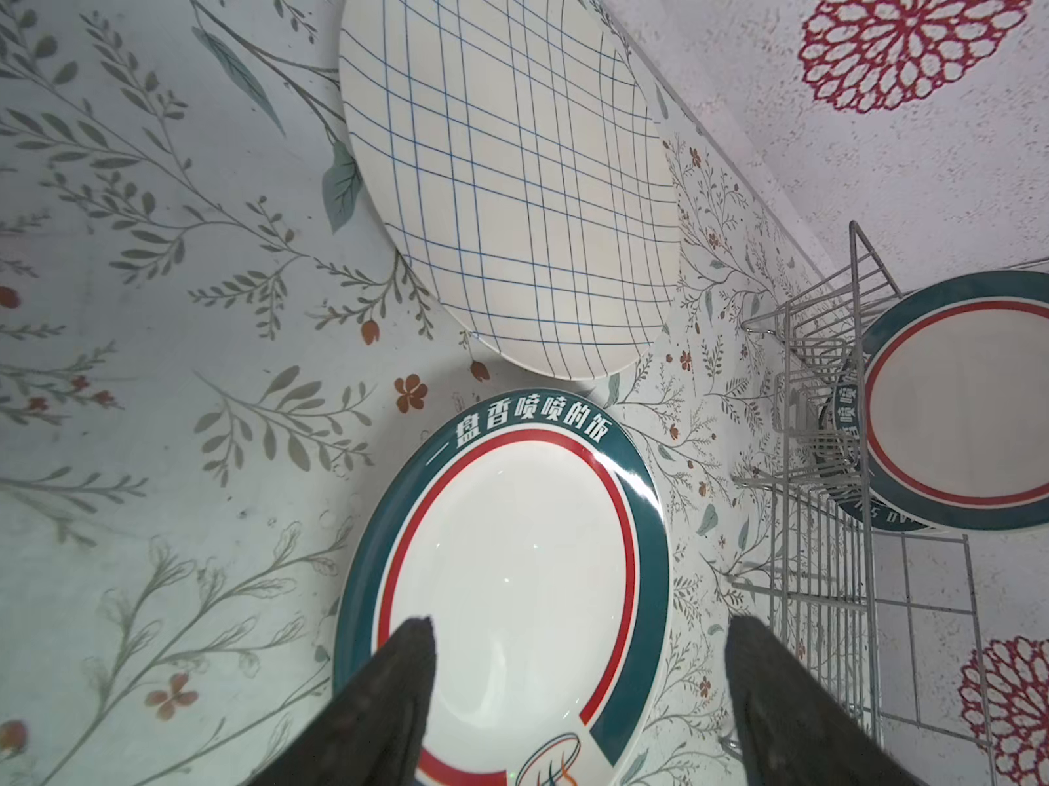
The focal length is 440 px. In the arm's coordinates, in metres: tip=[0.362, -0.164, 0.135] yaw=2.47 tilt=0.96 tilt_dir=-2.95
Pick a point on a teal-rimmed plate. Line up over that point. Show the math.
Teal-rimmed plate: at (1018, 374)
Where the gripper would land: (395, 568)
Error right in the image ≈ 0.383 m
Error up in the image ≈ 0.104 m
Image right, in the arm's axes = (cos(yaw), sin(yaw)) = (cos(2.47), sin(2.47)) = (-0.783, 0.622)
Image up, in the arm's axes = (-sin(yaw), cos(yaw)) = (-0.622, -0.783)
Move = error right · image right + error up · image up = 0.383 · (-0.783, 0.622) + 0.104 · (-0.622, -0.783) = (-0.365, 0.157) m
Goal = tip + move = (0.362, -0.164) + (-0.365, 0.157) = (-0.003, -0.007) m
Length of the move = √((-0.365)² + 0.157²) = 0.397 m
Lined up already (within 0.02 m)? 0.397 ≥ 0.02, so no
